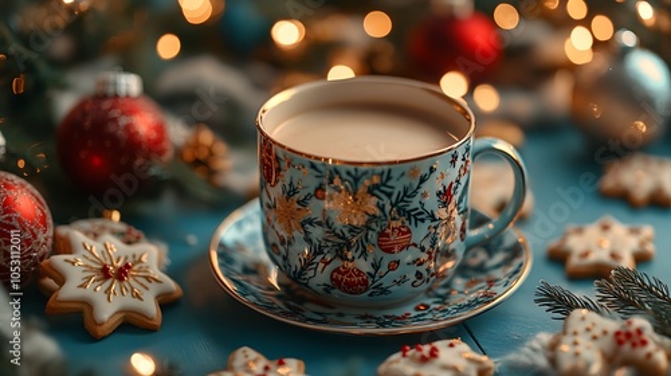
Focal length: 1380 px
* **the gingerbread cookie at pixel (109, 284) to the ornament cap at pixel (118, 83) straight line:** 131 mm
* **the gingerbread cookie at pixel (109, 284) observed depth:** 648 mm
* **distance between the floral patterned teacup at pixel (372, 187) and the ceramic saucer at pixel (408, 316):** 69 mm
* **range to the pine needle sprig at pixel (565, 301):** 649 mm
